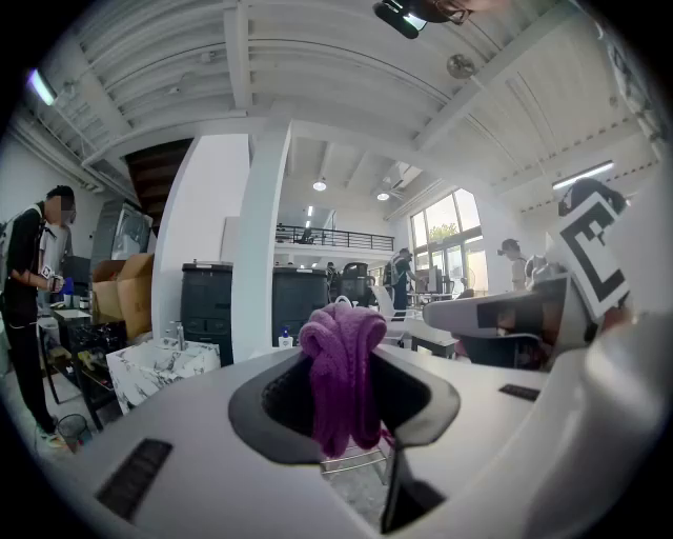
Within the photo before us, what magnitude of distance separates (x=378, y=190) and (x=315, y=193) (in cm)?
241.0

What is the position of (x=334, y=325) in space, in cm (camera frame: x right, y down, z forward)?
(-0.2, 3.6, 9.5)

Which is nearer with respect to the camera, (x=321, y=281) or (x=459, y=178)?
(x=321, y=281)

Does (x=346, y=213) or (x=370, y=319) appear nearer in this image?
(x=370, y=319)

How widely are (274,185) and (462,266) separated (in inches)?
215.61

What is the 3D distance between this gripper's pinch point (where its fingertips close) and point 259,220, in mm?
1009

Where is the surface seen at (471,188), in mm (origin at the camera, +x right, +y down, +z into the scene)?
(1977, -1181, 1814)

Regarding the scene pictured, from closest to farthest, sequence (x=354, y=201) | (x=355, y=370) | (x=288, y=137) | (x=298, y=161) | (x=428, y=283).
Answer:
1. (x=355, y=370)
2. (x=288, y=137)
3. (x=428, y=283)
4. (x=298, y=161)
5. (x=354, y=201)

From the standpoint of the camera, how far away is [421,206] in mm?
5572

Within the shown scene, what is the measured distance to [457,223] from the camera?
426.6 cm

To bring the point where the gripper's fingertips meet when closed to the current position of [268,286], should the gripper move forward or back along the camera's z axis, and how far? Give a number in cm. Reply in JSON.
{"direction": "forward", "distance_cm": 84.5}

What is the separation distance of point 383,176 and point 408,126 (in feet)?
14.394

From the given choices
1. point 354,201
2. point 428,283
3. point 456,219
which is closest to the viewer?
point 428,283

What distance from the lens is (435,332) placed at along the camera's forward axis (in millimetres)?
1061

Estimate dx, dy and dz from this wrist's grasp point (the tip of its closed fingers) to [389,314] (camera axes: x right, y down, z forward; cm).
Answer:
(56.8, 46.7, 160.5)

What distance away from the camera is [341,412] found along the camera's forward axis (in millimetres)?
77

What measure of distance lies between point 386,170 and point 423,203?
1861 millimetres

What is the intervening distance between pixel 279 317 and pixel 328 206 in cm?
544.2

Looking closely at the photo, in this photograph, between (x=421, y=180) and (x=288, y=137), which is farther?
(x=421, y=180)

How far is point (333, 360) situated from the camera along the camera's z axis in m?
0.083

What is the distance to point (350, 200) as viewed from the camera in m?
6.149

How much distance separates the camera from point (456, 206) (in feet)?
13.802

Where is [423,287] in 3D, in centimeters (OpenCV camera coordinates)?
(158.8, 37.0, 277.3)

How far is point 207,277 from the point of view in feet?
3.450

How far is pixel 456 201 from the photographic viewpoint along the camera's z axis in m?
4.182

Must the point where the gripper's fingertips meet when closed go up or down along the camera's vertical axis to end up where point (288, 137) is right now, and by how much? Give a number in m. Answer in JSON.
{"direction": "up", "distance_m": 1.198}

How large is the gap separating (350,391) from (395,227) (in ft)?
24.056
